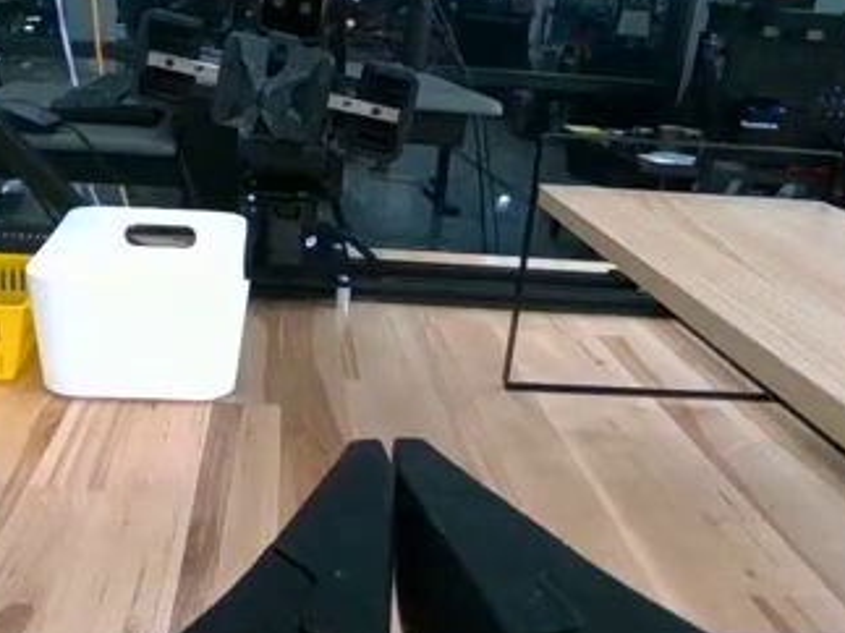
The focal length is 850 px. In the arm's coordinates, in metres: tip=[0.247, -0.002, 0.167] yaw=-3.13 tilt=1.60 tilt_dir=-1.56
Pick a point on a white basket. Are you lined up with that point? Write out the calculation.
White basket: at (137, 296)
Going straight down, the gripper lands: below the picture
Error right in the picture: about -0.108 m
Error up in the picture: about 0.392 m
Picture right, in the arm's axes = (cos(yaw), sin(yaw)) = (cos(-3.13), sin(-3.13)) = (-1.000, -0.012)
Picture up, in the arm's axes = (-sin(yaw), cos(yaw)) = (0.012, -1.000)
Move = error right * picture right + error up * picture up = -0.108 * (-1.000, -0.012) + 0.392 * (0.012, -1.000) = (0.113, -0.391) m
Target = tip + move = (0.247, -0.002) + (0.113, -0.391) = (0.360, -0.393) m
Distance to move = sqrt(0.113^2 + (-0.391)^2) = 0.407 m
Lined up (within 0.02 m)? 0.407 >= 0.02, so no
